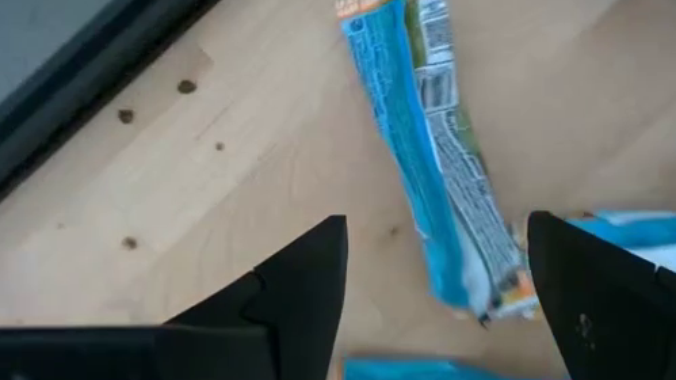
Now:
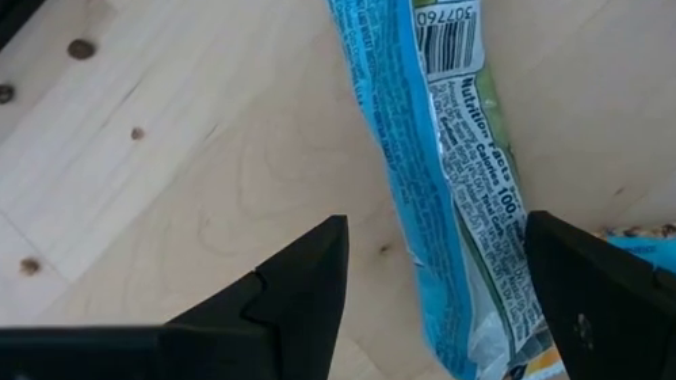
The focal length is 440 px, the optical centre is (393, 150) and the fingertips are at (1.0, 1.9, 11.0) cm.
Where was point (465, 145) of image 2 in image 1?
[450, 154]
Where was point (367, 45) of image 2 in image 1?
[384, 93]
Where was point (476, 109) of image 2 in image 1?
[455, 131]
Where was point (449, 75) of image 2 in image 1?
[437, 109]
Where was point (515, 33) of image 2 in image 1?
[479, 83]
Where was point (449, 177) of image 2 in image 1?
[442, 172]
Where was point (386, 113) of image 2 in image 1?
[399, 134]
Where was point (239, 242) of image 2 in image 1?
[287, 222]
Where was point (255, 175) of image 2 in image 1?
[302, 176]
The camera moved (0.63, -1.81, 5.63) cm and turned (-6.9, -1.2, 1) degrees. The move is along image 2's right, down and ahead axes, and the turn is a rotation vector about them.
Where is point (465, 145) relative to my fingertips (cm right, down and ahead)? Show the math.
Same point in image 1: (450, 154)
Lens distortion: small
With the camera's turn undone = (450, 154) rotated by (6.9, 1.2, -1) degrees = (459, 100)
Disparity in y = 100 - 145 = -45 px
Pixels from centre = 100 - 150 = -50 px
Depth = (focal length · move down - pixels from centre · move ahead) / disparity = (440 · (-1.81) - (-50) · 5.63) / (-45) = (-796.4 - (-281.5)) / (-45) = -514.9 / (-45) = 11.4 cm
Right of the camera = (x - centre x) · depth / focal length = (465 - 393) · 11.4 / 440 = 1.9 cm
Down from the camera = (y - centre y) · depth / focal length = (145 - 150) · 11.4 / 440 = -0.1 cm
From the fingertips = (right, down, depth) - fingertips = (1.9, -0.1, 11.4) - (1.0, 1.9, 11.0) = (0.9, -2.0, 0.4) cm
Between the fingers? maybe
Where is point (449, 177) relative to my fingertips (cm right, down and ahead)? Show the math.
Same point in image 1: (442, 172)
Lens distortion: small
With the camera's turn undone = (442, 172) rotated by (6.9, 1.2, -1) degrees = (451, 118)
Disparity in y = 118 - 177 = -59 px
Pixels from centre = 118 - 150 = -32 px
Depth = (focal length · move down - pixels from centre · move ahead) / disparity = (440 · (-1.81) - (-32) · 5.63) / (-59) = (-796.4 - (-180.16)) / (-59) = -616.24 / (-59) = 10.4 cm
Right of the camera = (x - centre x) · depth / focal length = (449 - 393) · 10.4 / 440 = 1.3 cm
Down from the camera = (y - centre y) · depth / focal length = (177 - 150) · 10.4 / 440 = 0.6 cm
From the fingertips = (right, down, depth) - fingertips = (1.3, 0.6, 10.4) - (1.0, 1.9, 11.0) = (0.3, -1.3, -0.6) cm
Between the fingers? maybe
